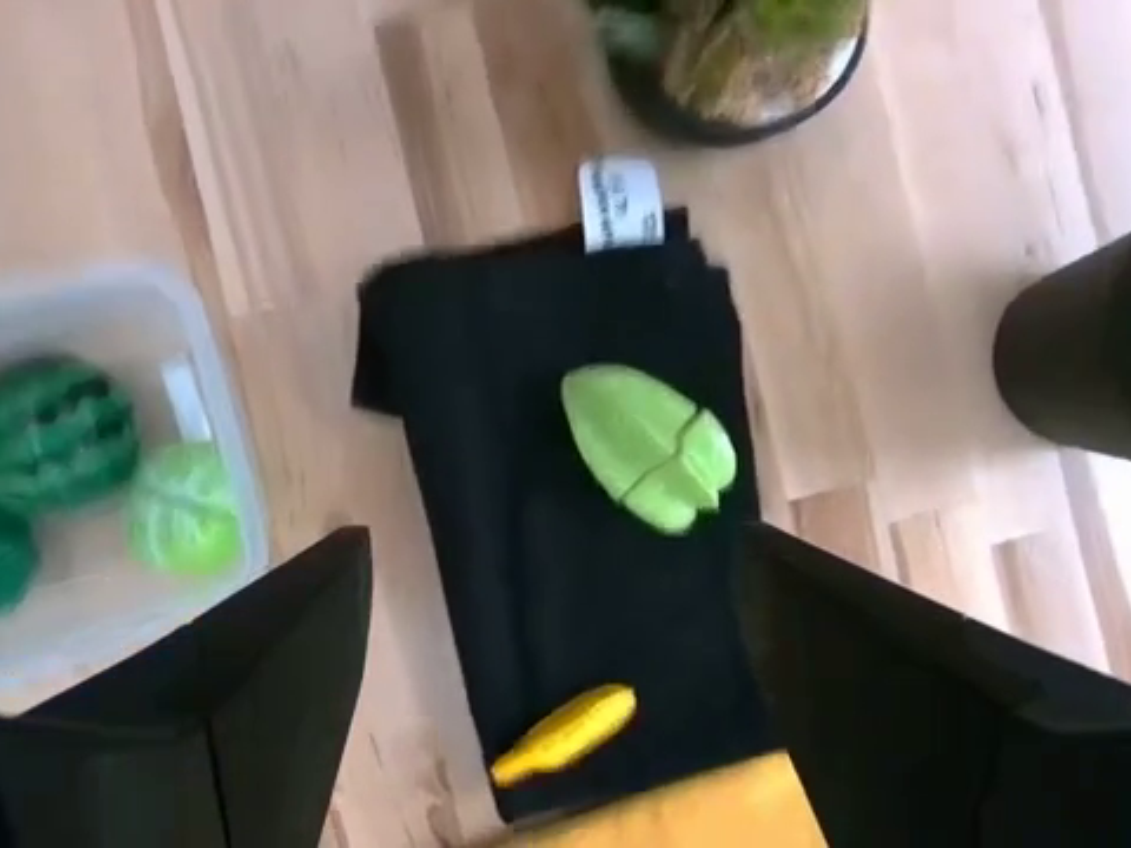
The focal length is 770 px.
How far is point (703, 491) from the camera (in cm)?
30.5
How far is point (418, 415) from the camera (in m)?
0.30
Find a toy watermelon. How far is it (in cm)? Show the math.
Position in the image: (43, 439)
Edge pixels: (30, 359), (60, 507)
Size in pixels = √((60 - 30)² + (507 - 359)²) = 151 px
Physical size ≈ 5.2 cm
Distance = focal length × physical size / size in pixels = 770 × 5.2 / 151 = 26.5 cm
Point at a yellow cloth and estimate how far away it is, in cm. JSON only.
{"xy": [741, 804], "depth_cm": 32.7}
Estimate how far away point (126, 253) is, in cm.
31.7
